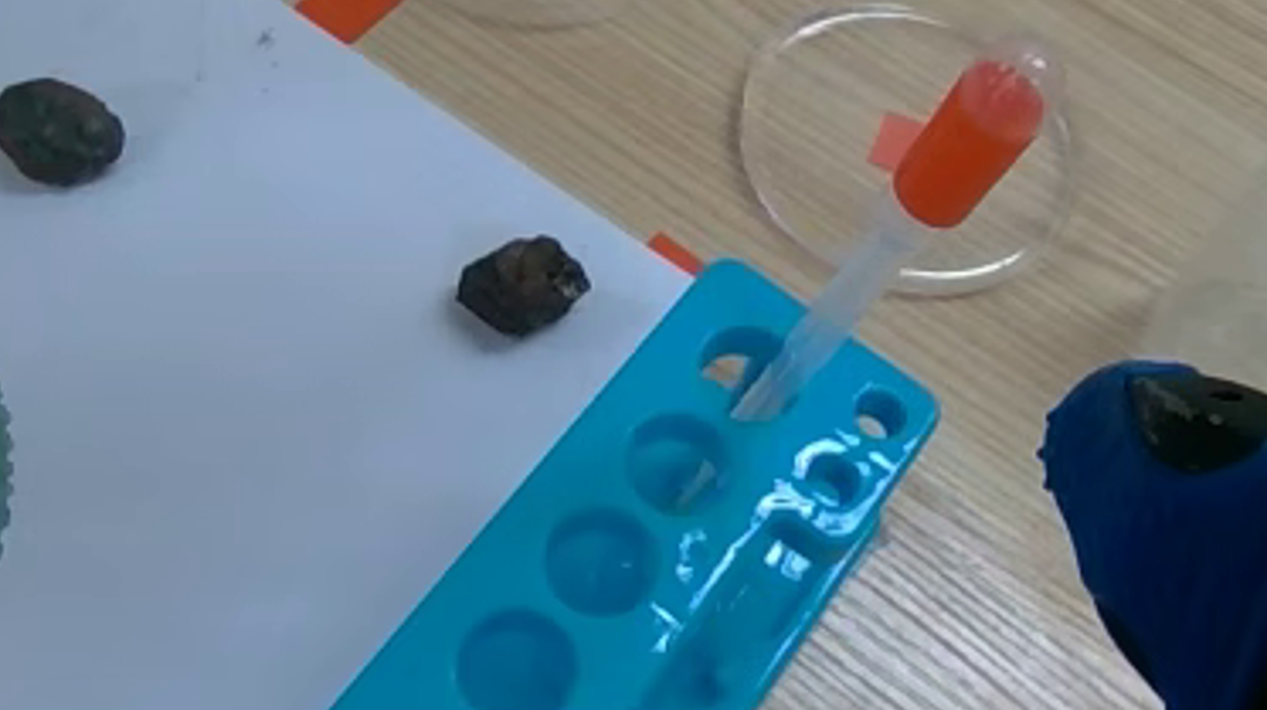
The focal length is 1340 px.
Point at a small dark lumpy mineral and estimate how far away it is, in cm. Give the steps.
Position in the image: (59, 134)
Edges: (10, 84), (96, 171)
Size in the image = √((96 - 10)² + (171 - 84)²) = 122 px
Actual size ≈ 2.7 cm
Distance = focal length × actual size / size in the image = 1340 × 2.7 / 122 = 29.7 cm
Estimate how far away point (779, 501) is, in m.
0.22
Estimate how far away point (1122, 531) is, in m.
0.11
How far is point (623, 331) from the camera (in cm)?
31.5
